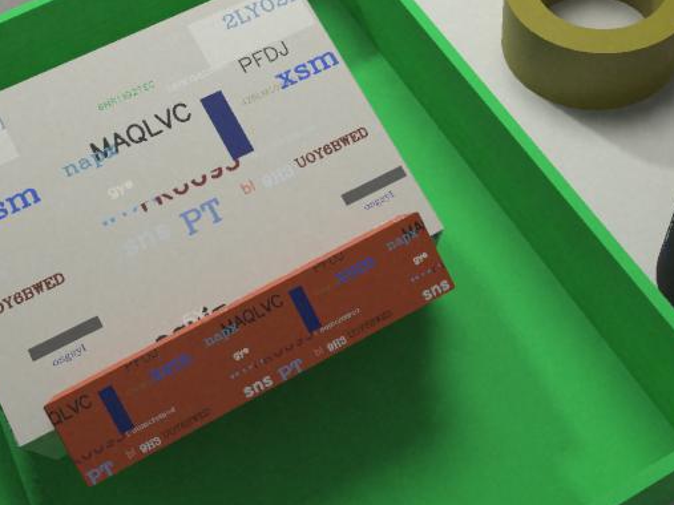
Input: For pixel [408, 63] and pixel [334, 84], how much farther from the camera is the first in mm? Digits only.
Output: 89
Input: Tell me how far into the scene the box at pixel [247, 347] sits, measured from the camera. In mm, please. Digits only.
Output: 383
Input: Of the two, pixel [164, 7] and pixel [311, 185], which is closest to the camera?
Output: pixel [311, 185]
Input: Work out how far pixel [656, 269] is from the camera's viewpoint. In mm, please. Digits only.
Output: 474
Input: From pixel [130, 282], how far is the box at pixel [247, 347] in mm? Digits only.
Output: 69
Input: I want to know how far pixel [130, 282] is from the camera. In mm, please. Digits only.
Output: 417
